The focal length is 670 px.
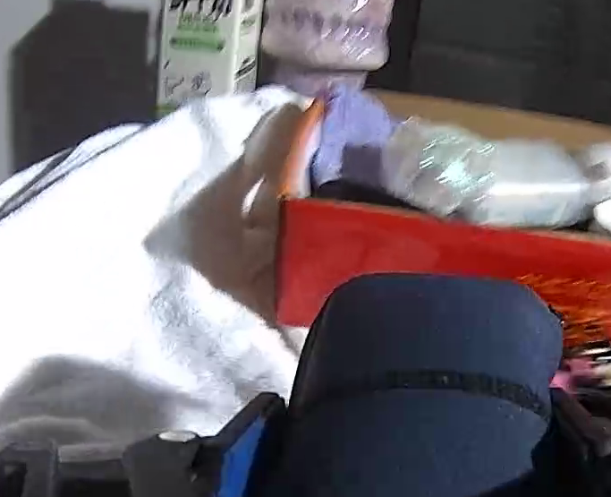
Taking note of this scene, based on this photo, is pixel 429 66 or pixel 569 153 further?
pixel 429 66

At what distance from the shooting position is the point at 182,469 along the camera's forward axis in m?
0.092

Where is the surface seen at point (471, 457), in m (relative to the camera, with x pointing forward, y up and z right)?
(0.102, -0.034, 0.026)

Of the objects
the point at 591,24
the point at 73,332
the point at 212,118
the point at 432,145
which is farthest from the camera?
the point at 591,24

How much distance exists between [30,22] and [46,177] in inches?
17.93

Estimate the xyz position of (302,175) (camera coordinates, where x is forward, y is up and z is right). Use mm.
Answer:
(360, 39, -2)

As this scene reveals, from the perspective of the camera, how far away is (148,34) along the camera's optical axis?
28.12 inches

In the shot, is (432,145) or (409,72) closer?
(432,145)

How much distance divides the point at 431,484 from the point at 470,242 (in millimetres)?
202

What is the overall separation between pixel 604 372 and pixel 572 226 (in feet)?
0.554

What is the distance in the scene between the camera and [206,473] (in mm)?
100

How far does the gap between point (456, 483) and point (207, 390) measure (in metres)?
0.207

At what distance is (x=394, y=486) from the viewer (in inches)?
3.93

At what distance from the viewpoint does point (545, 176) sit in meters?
0.410

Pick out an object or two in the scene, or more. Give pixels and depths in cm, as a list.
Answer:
- dark blue pouch (420,401): 11.0 cm
- milk carton (215,7): 52.3 cm

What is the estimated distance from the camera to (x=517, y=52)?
0.552m

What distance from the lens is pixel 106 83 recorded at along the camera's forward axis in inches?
29.42

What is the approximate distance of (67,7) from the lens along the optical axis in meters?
0.717
